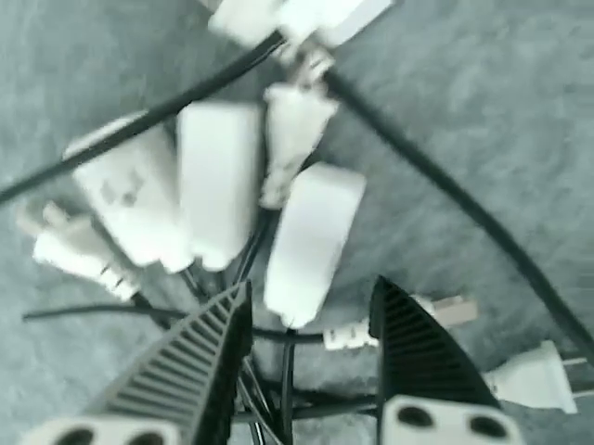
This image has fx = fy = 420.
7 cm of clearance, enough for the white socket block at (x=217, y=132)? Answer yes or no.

Yes

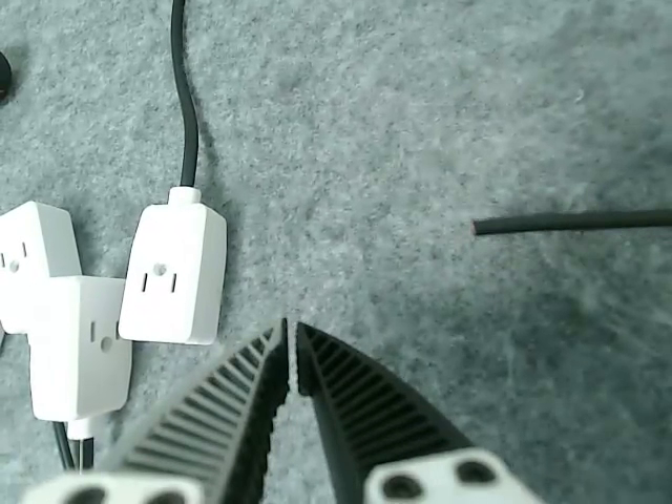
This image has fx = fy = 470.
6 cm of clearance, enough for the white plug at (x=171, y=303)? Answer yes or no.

Yes

